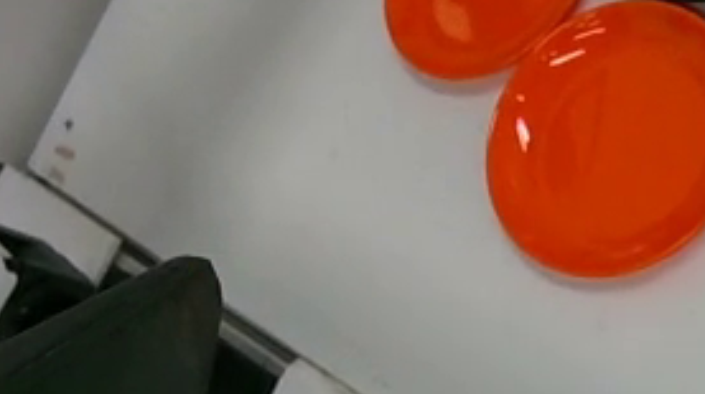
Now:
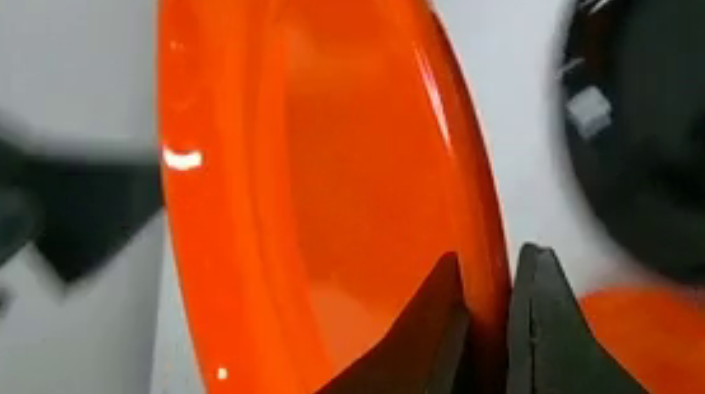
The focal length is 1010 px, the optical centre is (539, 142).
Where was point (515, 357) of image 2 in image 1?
on the gripper
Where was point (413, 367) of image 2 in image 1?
on the gripper
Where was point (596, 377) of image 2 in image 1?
on the gripper
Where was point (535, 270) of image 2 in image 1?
on the gripper
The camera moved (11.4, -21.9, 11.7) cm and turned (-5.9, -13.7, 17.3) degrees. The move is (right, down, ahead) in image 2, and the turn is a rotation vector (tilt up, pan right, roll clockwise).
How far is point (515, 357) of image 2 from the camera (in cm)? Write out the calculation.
In image 1: it moves with the camera, so can't triangulate
Estimated depth ~ 10.1 cm
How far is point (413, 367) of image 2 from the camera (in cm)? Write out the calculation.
In image 1: it moves with the camera, so can't triangulate
Estimated depth ~ 9.8 cm
